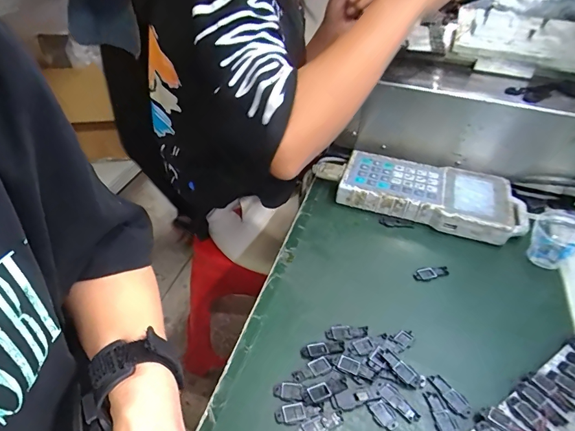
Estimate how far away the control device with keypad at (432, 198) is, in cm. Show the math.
Endpoints: (342, 173), (528, 218)
Physical size ≈ 24.4 cm
Apparent size = sqrt((528 - 342)^2 + (218 - 173)^2) = 191 px
Focal length ≈ 380 px
Depth = focal length * physical size / apparent size = 380 * 24.4 / 191 = 48.5 cm
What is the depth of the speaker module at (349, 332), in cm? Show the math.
Endpoints: (325, 332), (367, 332)
Physical size ≈ 4.0 cm
Apparent size = 367 - 325 = 42 px
Depth = focal length * physical size / apparent size = 380 * 4.0 / 42 = 36.2 cm
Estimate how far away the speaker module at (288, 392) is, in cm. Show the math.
Endpoints: (272, 391), (303, 392)
Physical size ≈ 2.6 cm
Apparent size = sqrt((303 - 272)^2 + (392 - 391)^2) = 31 px
Depth = focal length * physical size / apparent size = 380 * 2.6 / 31 = 31.9 cm
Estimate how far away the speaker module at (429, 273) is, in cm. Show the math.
Endpoints: (413, 275), (449, 272)
Physical size ≈ 4.0 cm
Apparent size = sqrt((449 - 413)^2 + (275 - 272)^2) = 36 px
Depth = focal length * physical size / apparent size = 380 * 4.0 / 36 = 42.2 cm
